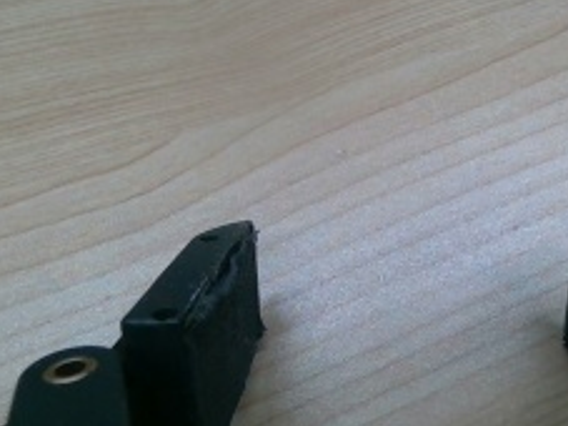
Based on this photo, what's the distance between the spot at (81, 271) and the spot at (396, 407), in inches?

Roughly 2.8 inches.

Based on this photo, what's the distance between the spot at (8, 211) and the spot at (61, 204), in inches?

Roughly 0.5 inches.

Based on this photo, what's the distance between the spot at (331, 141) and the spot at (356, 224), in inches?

Roughly 0.9 inches.

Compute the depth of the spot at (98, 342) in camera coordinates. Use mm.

Looks like 112 millimeters.

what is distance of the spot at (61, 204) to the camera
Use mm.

Close to 131 millimeters.

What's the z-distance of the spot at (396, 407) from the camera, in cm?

It's 9.7 centimeters away.

